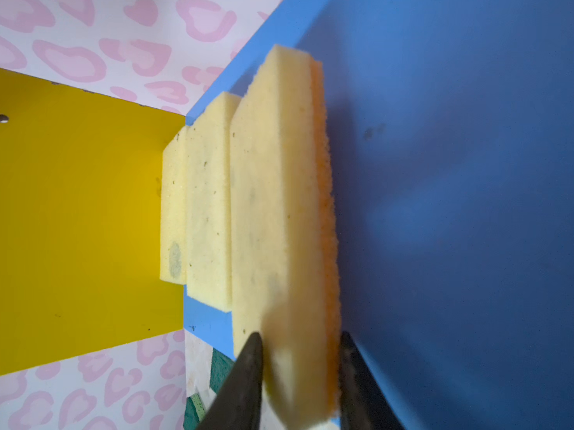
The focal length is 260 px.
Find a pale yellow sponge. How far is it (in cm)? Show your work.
Location: (207, 163)
Endpoints: (205, 303), (214, 100)
Size in pixels = √((214 − 205)² + (303 − 100)²) = 203 px
Actual size ≈ 11.5 cm
Distance from the camera = focal length × actual size ÷ size in pixels = 260 × 11.5 ÷ 203 = 14.7 cm
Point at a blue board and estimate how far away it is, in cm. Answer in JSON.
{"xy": [500, 73], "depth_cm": 7.0}
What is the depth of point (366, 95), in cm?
10.3
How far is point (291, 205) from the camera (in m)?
0.086
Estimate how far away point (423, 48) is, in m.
0.087
